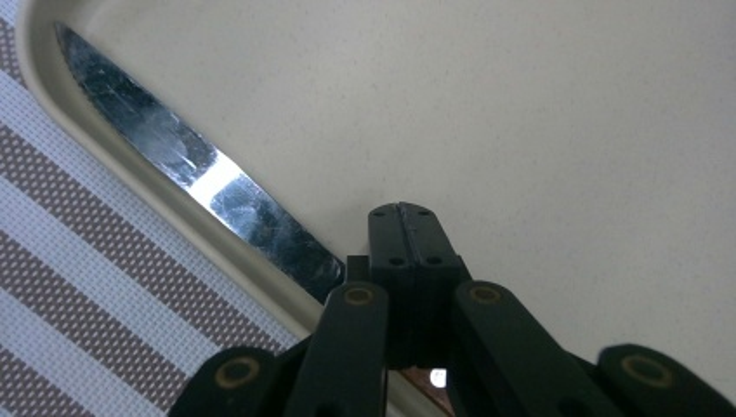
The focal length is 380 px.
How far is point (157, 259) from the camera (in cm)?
11.4
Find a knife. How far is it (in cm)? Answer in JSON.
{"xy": [184, 157], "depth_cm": 11.5}
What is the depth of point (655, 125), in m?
0.143
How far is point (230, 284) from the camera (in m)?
0.114
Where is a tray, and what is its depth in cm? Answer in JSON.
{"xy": [530, 117], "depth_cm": 13.6}
